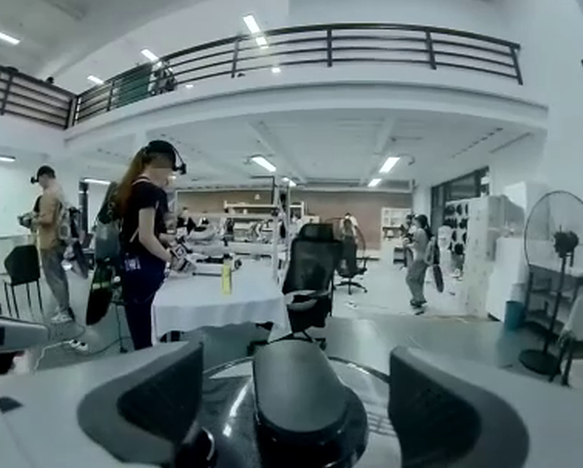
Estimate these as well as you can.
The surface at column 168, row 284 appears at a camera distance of 123 cm.
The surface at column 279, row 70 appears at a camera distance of 242 cm.
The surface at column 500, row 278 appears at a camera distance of 228 cm.
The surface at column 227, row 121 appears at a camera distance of 279 cm.
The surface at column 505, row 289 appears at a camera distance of 216 cm.
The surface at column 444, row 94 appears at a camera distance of 207 cm.
